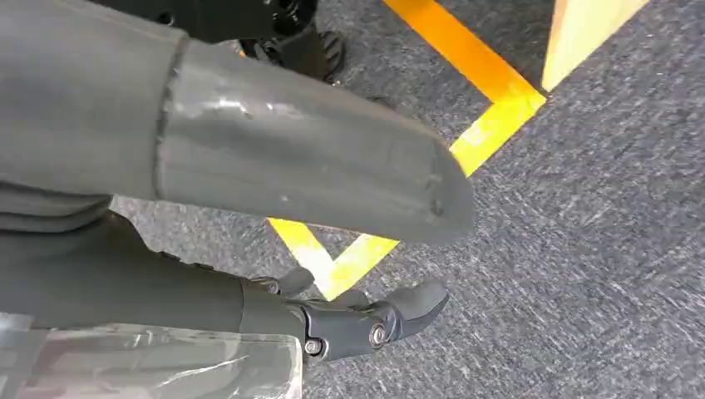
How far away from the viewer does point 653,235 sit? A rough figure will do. approx. 491mm
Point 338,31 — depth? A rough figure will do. approx. 708mm
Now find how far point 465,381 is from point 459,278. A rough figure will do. approx. 162mm
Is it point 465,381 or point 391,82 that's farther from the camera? point 391,82
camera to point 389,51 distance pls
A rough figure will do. approx. 662mm
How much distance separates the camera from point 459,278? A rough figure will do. approx. 584mm
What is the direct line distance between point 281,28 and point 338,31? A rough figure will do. approx. 412mm
